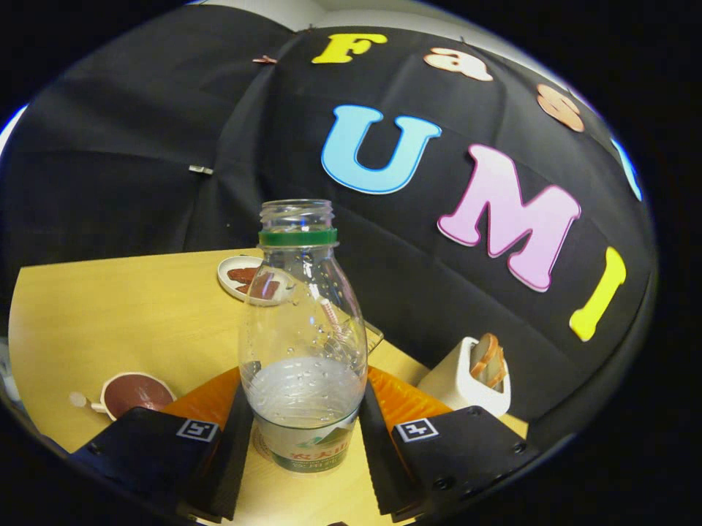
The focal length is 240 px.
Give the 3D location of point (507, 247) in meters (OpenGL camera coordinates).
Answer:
(0.367, 0.045, -0.467)

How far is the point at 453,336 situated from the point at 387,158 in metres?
0.533

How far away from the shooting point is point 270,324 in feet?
0.283

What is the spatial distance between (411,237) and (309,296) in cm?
50.1

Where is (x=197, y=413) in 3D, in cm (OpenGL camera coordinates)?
(-6.5, -7.7, -6.9)

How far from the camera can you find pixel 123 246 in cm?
67.1

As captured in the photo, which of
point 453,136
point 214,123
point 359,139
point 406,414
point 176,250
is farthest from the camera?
point 176,250

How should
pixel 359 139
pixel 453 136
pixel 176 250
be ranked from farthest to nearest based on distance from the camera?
pixel 176 250 → pixel 359 139 → pixel 453 136

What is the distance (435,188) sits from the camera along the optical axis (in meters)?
0.523

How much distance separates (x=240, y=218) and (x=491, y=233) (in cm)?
80.5

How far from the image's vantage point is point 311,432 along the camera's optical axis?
0.087 metres

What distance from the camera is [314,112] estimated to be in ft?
2.076

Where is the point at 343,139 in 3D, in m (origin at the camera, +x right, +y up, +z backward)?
(-0.006, 0.402, -0.600)

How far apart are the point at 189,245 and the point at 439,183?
102.9cm

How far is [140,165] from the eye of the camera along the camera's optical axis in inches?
23.32

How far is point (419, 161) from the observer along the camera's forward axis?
53.0cm

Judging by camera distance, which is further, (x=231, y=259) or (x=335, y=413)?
(x=231, y=259)

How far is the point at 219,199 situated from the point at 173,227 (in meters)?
0.276

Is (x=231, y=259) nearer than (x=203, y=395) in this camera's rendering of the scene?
No

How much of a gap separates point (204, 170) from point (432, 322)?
107.1 centimetres

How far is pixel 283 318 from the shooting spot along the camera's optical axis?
3.39 inches

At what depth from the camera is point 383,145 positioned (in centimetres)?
55.9

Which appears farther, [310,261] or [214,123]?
[214,123]
